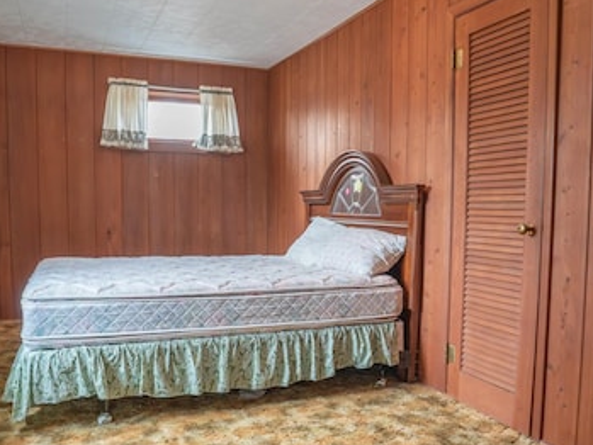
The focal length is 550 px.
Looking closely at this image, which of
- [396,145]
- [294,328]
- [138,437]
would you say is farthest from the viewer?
[396,145]

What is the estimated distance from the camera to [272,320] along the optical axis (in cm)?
296

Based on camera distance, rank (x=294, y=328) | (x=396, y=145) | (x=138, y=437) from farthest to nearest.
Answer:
1. (x=396, y=145)
2. (x=294, y=328)
3. (x=138, y=437)

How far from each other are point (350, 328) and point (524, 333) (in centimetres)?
98

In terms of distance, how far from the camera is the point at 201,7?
4024 mm

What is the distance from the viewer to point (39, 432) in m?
2.51

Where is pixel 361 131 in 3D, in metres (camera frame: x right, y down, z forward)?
(0.47, -0.65, 4.04)

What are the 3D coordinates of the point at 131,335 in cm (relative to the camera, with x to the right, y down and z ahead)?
(-81, 56, 267)

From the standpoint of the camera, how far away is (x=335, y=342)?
311cm

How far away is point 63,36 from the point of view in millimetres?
4758

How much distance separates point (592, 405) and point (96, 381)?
220 cm

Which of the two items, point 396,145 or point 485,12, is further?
point 396,145

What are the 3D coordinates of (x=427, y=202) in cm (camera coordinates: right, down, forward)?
(78, -11, 330)

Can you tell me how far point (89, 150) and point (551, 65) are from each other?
4.18 meters

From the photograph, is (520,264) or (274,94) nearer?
(520,264)

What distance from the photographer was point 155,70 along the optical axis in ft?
17.9

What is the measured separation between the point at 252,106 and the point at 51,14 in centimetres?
213

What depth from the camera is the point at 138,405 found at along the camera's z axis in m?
2.88

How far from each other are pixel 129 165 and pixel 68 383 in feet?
10.5

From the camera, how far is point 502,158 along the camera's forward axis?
2.73 metres

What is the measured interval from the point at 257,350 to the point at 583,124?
6.14ft

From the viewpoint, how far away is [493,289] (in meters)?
2.75
